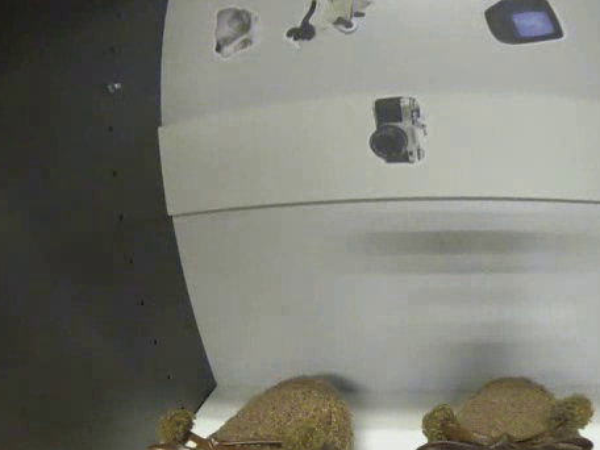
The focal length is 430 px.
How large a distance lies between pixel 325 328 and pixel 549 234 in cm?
16.8

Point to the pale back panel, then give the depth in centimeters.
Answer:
(421,279), 26.7 centimeters

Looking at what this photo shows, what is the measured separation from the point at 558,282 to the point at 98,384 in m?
0.294

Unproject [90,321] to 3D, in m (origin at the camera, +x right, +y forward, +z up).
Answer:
(-0.124, 0.223, -0.053)

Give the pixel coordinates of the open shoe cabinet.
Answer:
[0, 266]

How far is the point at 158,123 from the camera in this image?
297 mm

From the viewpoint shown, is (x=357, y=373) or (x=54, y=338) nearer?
(x=54, y=338)

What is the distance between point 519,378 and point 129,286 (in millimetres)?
269

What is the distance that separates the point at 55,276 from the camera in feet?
0.670

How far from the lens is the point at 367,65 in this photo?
0.256m

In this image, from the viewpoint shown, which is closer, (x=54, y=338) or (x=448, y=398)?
(x=54, y=338)

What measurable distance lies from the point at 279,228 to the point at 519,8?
0.751ft

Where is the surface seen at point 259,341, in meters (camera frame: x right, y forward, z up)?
(-0.032, 0.312, -0.097)

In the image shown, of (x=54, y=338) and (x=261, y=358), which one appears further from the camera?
(x=261, y=358)

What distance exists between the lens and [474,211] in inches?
9.81

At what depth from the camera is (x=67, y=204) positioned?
218mm

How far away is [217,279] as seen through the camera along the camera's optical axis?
1.016 ft

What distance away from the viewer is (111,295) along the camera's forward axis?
0.244 meters

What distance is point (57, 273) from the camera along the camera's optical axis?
206 millimetres
